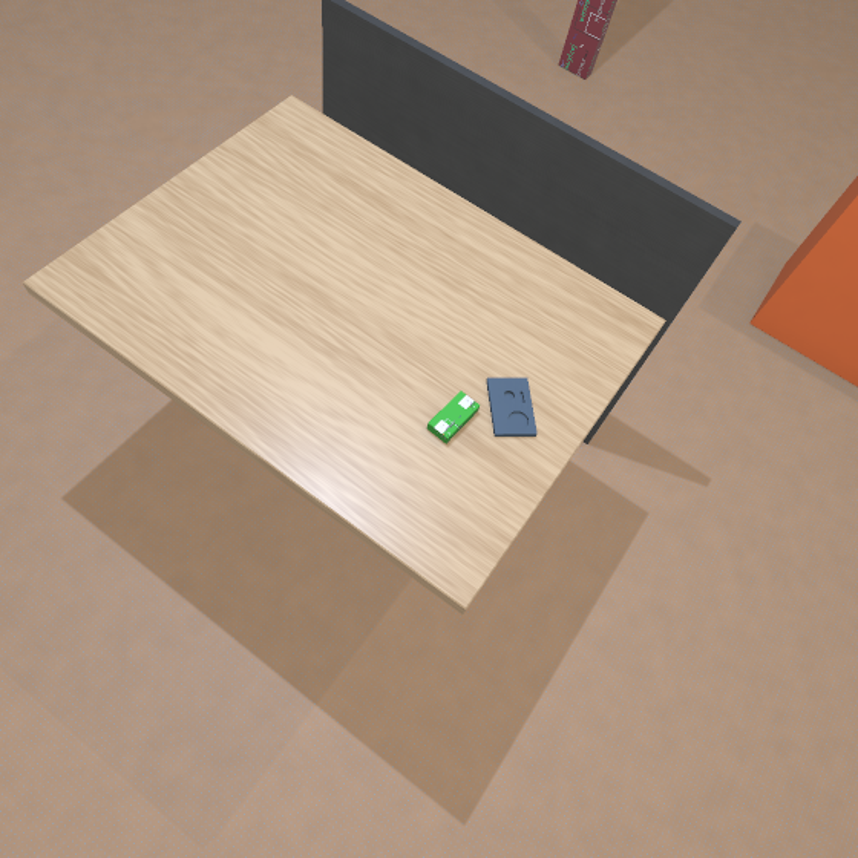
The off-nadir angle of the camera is 30°.
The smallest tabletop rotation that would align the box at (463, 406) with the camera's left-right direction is 50°.
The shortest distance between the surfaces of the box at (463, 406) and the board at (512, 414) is 2 cm.
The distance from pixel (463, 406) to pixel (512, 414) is 8 cm.
